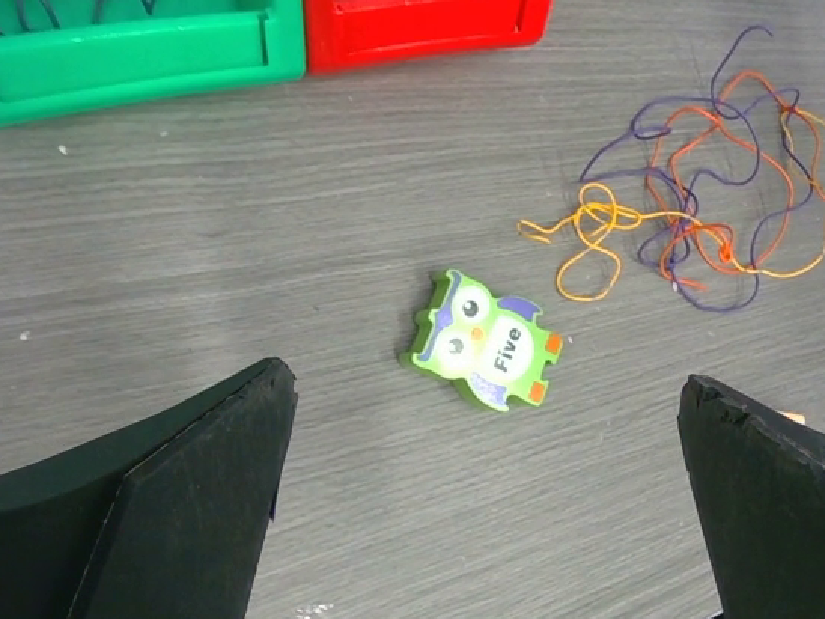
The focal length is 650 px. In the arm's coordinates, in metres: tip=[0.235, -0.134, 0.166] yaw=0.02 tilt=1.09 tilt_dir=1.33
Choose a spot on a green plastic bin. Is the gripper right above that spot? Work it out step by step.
Green plastic bin: at (217, 41)
Where the gripper would land: (333, 394)
Gap right in the picture ≈ -0.058 m
Gap up in the picture ≈ 0.128 m
Picture right, in the arm's axes = (cos(yaw), sin(yaw)) = (cos(0.02), sin(0.02)) = (1.000, 0.020)
Picture up, in the arm's axes = (-sin(yaw), cos(yaw)) = (-0.020, 1.000)
Move = gap right · picture right + gap up · picture up = -0.058 · (1.000, 0.020) + 0.128 · (-0.020, 1.000) = (-0.061, 0.127) m
Goal = tip + move = (0.235, -0.134) + (-0.061, 0.127) = (0.174, -0.007) m
Distance to move = √((-0.061)² + 0.127²) = 0.141 m
Lined up (within 0.02 m)? 0.141 ≥ 0.02, so no
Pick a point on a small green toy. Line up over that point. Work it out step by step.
Small green toy: at (482, 345)
Where the gripper would land: (333, 394)
Gap right in the picture ≈ 0.063 m
Gap up in the picture ≈ 0.023 m
Picture right, in the arm's axes = (cos(yaw), sin(yaw)) = (cos(0.02), sin(0.02)) = (1.000, 0.020)
Picture up, in the arm's axes = (-sin(yaw), cos(yaw)) = (-0.020, 1.000)
Move = gap right · picture right + gap up · picture up = 0.063 · (1.000, 0.020) + 0.023 · (-0.020, 1.000) = (0.063, 0.024) m
Goal = tip + move = (0.235, -0.134) + (0.063, 0.024) = (0.298, -0.110) m
Distance to move = √(0.063² + 0.024²) = 0.067 m
Lined up already (within 0.02 m)? 0.067 ≥ 0.02, so no
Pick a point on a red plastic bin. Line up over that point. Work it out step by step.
Red plastic bin: at (443, 14)
Where the gripper would land: (333, 394)
Gap right in the picture ≈ 0.031 m
Gap up in the picture ≈ 0.164 m
Picture right, in the arm's axes = (cos(yaw), sin(yaw)) = (cos(0.02), sin(0.02)) = (1.000, 0.020)
Picture up, in the arm's axes = (-sin(yaw), cos(yaw)) = (-0.020, 1.000)
Move = gap right · picture right + gap up · picture up = 0.031 · (1.000, 0.020) + 0.164 · (-0.020, 1.000) = (0.028, 0.165) m
Goal = tip + move = (0.235, -0.134) + (0.028, 0.165) = (0.263, 0.031) m
Distance to move = √(0.028² + 0.165²) = 0.167 m
Lined up already (within 0.02 m)? 0.167 ≥ 0.02, so no
